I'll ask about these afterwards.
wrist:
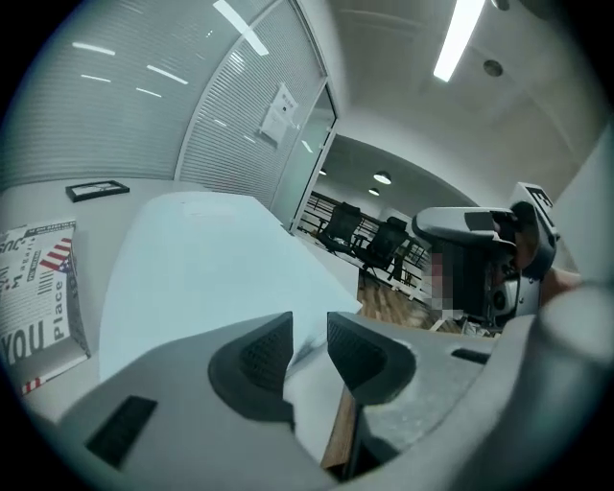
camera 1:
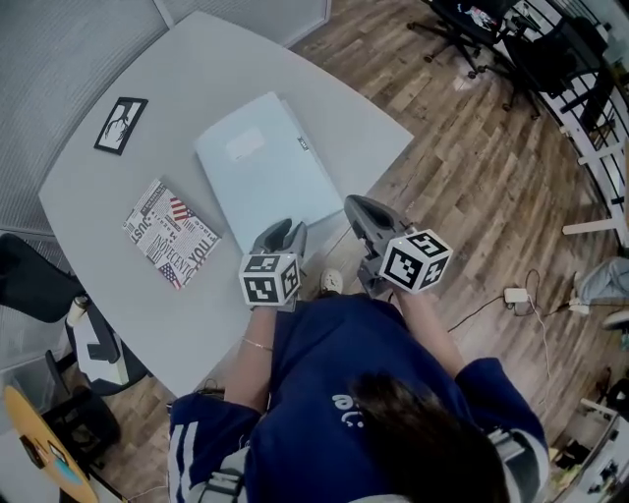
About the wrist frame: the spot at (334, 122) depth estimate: 205 cm
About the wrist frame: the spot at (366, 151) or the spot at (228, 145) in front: the spot at (228, 145)
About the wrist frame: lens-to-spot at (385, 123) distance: 190 cm
